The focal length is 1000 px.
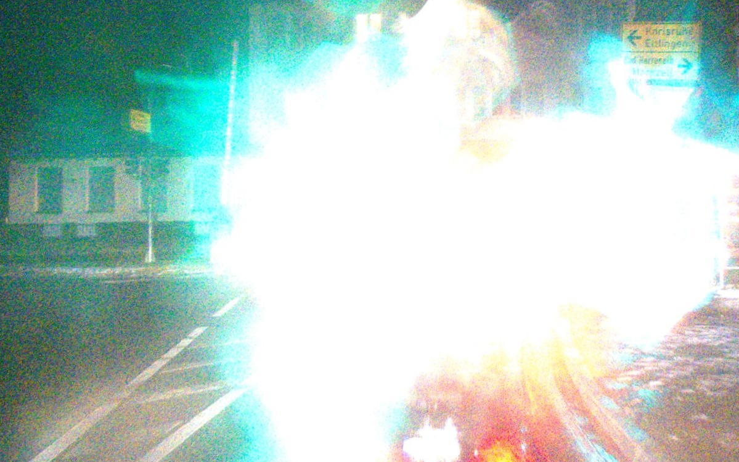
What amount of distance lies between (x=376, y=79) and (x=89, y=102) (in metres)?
24.5

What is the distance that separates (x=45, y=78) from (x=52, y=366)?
53482mm

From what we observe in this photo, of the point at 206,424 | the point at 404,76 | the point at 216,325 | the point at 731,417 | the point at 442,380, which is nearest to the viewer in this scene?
the point at 731,417

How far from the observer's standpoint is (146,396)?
8347 mm

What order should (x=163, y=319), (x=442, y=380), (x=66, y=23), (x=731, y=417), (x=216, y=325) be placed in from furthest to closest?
(x=66, y=23) → (x=163, y=319) → (x=216, y=325) → (x=442, y=380) → (x=731, y=417)

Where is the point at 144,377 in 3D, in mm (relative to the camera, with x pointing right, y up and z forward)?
(-2030, -1261, 9110)

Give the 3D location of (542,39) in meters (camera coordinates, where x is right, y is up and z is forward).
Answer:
(7.09, 7.48, 40.51)

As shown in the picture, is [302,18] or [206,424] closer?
[206,424]

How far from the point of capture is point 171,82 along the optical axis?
213 feet

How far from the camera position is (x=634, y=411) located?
6.91m

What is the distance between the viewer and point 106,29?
61399mm

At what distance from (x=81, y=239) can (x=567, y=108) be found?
67.5ft

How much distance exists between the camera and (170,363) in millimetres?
10003

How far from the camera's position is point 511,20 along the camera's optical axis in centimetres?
4091

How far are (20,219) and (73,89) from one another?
63.2 feet

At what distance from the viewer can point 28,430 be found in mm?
7085

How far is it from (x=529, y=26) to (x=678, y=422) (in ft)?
116

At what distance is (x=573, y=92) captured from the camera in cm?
4032

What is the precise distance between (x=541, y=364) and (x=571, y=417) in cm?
237

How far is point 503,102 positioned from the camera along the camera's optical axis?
134ft

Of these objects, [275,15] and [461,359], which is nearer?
[461,359]

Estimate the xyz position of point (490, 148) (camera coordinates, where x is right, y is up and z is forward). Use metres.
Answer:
(5.02, 3.22, 40.86)
